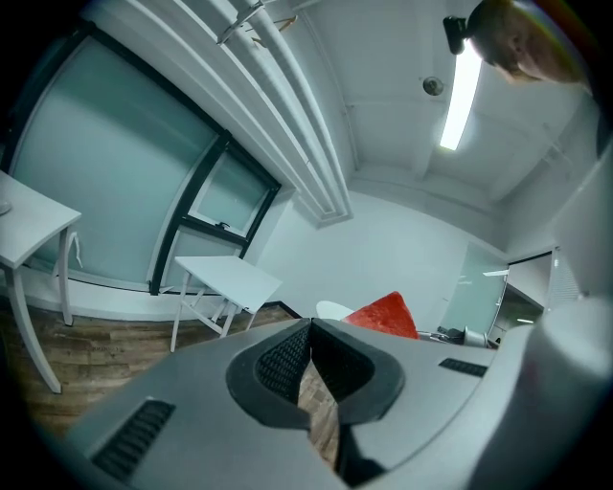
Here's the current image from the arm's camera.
the spot at pixel (381,222) minus the spot at pixel (246,148) depth - 3 ft
the spot at pixel (391,122) minus the spot at pixel (310,147) depth - 1 ft
the spot at pixel (365,276) minus the spot at pixel (286,159) depth - 2 ft
measured depth of the spot at pixel (390,197) - 7 ft
3D distance between the spot at pixel (286,159) and the spot at pixel (381,222) - 5 ft
